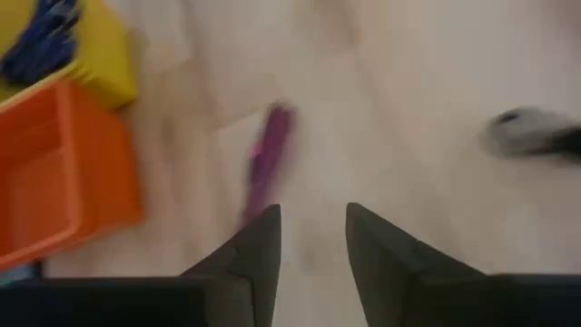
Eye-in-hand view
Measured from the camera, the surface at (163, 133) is 25.9 centimetres away.
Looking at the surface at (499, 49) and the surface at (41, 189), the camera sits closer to the surface at (499, 49).
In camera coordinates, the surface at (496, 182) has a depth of 17.2 centimetres.
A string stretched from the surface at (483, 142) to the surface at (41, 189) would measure 36.1 centimetres.
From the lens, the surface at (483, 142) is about 17.8 centimetres away.
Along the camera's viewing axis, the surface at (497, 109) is 17.9 centimetres out.
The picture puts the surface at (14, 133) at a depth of 23.9 centimetres.
